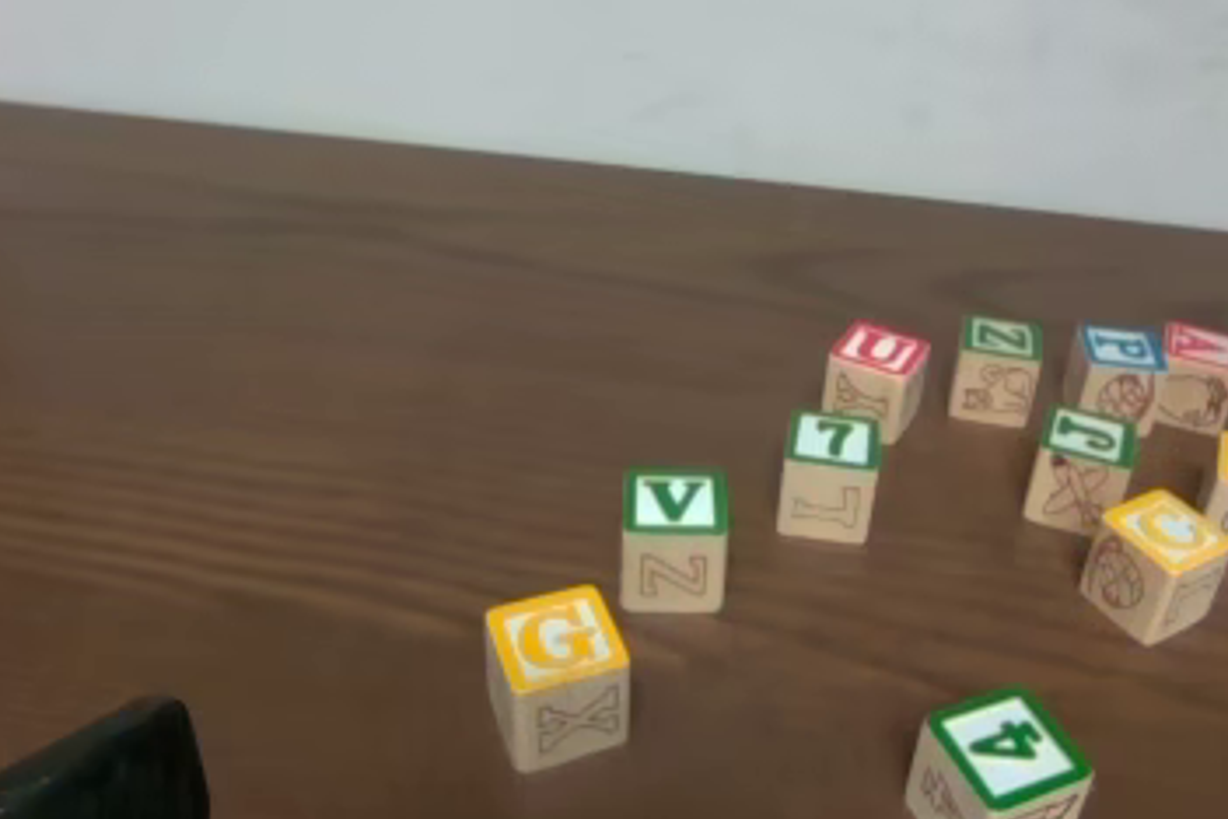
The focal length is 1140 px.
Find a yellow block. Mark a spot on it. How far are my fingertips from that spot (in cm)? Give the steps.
Where the fingertips would meet: pixel (730, 765), depth ≈ 9.5 cm
Yellow block: pixel (561, 642), depth ≈ 28.7 cm
Ahead = object depth - fingertip depth = 28.7 - 9.5 = 19.2 cm
Right of the fingertips ≈ -4.5 cm
Down from the fingertips ≈ 3.7 cm
Total distance = sqrt(ahead^2 + right^2 + down^2) = sqrt(19.2^2 + (-4.5)^2 + 3.7^2) = 20.1 cm
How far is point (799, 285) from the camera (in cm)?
52.4
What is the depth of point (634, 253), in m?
0.537
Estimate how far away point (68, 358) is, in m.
0.432
